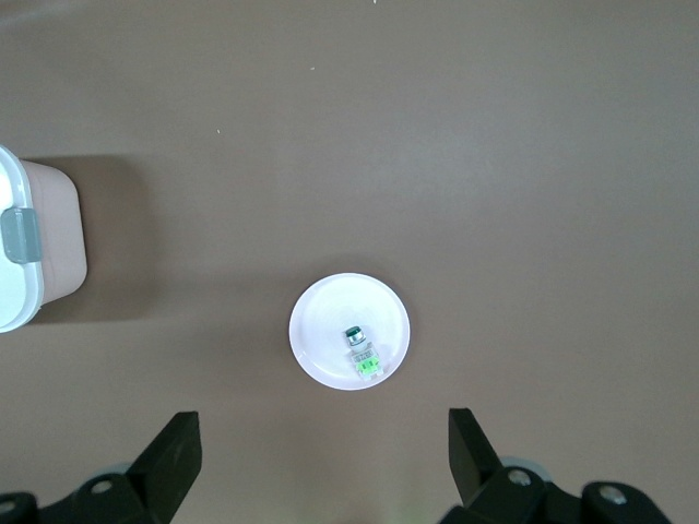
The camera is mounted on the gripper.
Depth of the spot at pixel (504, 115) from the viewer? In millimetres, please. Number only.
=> 616
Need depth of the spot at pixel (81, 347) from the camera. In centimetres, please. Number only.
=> 68.0
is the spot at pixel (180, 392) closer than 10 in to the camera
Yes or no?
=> No.
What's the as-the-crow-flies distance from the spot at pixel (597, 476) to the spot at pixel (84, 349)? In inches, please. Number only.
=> 33.9
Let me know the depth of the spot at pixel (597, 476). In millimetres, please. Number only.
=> 684
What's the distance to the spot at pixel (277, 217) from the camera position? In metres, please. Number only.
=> 0.644
